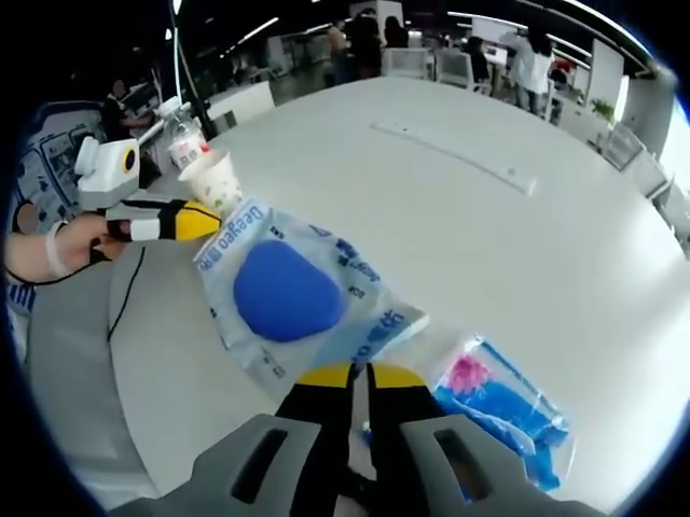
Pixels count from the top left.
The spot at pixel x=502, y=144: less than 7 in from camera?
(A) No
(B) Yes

A

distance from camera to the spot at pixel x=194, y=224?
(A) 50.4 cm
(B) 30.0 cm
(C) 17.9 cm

C

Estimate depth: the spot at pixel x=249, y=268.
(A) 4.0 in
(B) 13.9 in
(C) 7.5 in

C

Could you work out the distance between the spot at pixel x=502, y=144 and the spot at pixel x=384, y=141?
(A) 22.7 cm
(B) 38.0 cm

A

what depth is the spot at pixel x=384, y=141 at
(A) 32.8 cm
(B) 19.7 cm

A

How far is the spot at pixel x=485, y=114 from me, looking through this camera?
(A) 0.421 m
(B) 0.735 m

A

